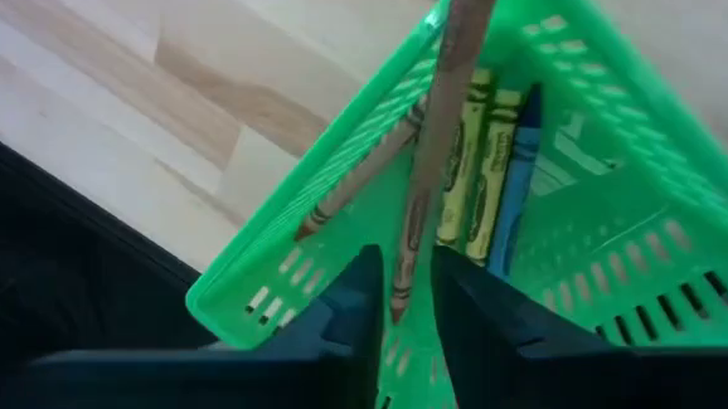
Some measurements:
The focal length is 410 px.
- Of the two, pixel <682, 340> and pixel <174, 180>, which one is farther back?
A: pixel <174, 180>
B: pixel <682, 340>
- A
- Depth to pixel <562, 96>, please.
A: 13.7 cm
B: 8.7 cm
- A
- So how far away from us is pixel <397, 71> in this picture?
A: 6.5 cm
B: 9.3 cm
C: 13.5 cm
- B
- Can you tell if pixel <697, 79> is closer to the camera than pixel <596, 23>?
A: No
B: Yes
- A
